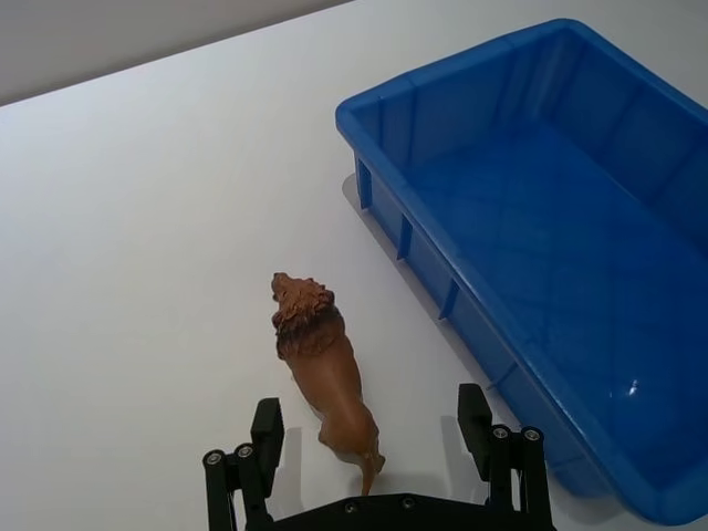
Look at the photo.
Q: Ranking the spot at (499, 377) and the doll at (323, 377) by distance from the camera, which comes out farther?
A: the spot at (499, 377)
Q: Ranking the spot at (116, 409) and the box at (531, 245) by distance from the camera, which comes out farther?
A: the box at (531, 245)
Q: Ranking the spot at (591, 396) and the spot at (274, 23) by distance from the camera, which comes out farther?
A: the spot at (274, 23)
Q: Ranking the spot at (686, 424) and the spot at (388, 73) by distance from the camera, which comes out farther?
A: the spot at (388, 73)
